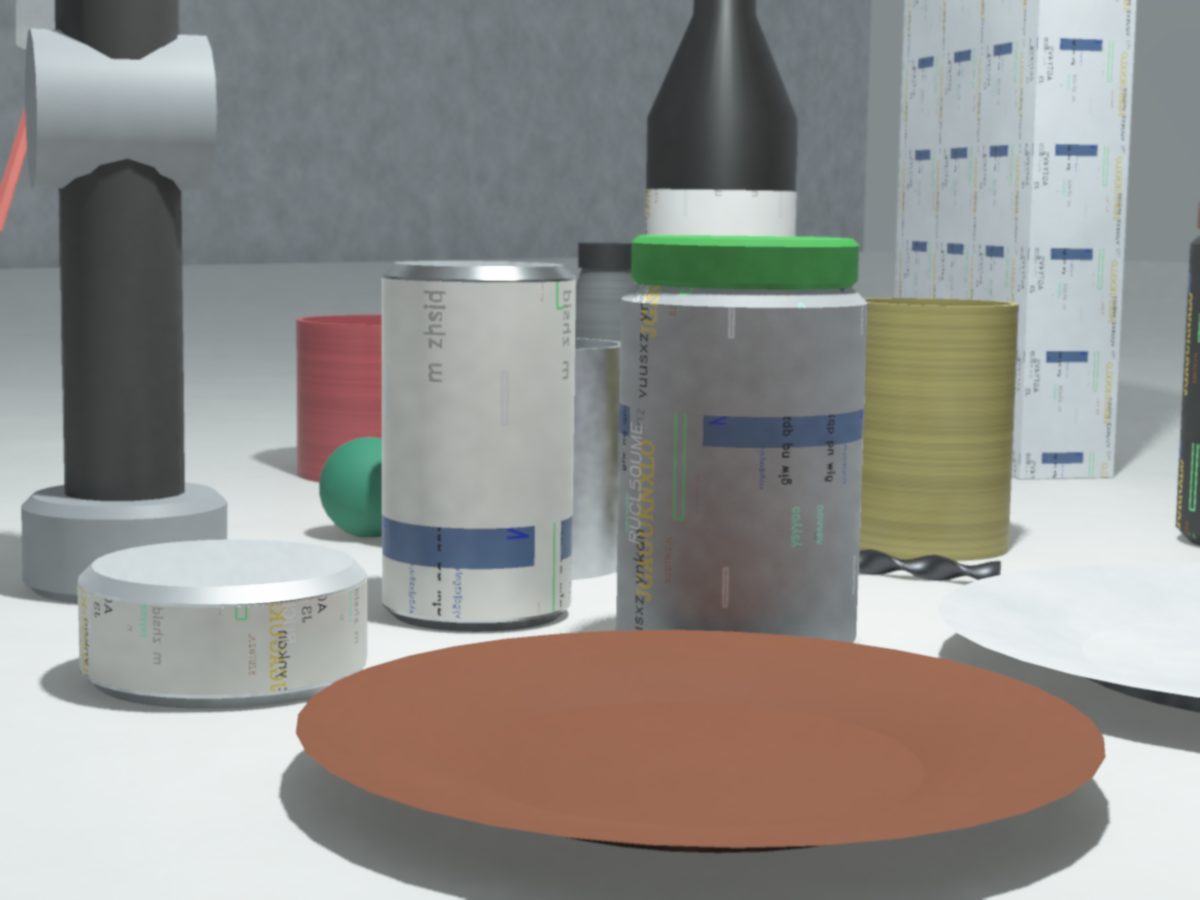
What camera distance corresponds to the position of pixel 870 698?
53.9 centimetres

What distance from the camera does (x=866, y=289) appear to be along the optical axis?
336.0 centimetres

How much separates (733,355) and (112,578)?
19.2 centimetres

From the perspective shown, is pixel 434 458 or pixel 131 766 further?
pixel 434 458

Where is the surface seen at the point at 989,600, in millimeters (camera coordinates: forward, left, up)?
(651, -130, -50)

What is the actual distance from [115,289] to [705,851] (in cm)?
35.1

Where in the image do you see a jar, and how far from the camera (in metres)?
[741,436], 0.585 metres

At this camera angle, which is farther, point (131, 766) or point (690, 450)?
point (690, 450)

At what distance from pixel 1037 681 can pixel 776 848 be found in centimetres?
18.9

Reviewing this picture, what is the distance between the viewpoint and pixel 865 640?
0.649 meters

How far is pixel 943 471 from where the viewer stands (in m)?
0.791

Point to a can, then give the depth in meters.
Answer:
(221, 622), 0.544 meters

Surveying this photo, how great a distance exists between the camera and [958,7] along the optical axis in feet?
3.629

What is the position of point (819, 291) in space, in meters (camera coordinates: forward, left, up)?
(0.591, -0.067, 0.048)

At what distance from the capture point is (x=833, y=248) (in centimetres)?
59.1

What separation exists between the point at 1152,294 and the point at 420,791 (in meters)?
3.079

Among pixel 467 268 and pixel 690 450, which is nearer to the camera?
pixel 690 450

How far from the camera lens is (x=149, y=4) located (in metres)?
0.679

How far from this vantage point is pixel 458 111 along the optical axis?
4.615 meters
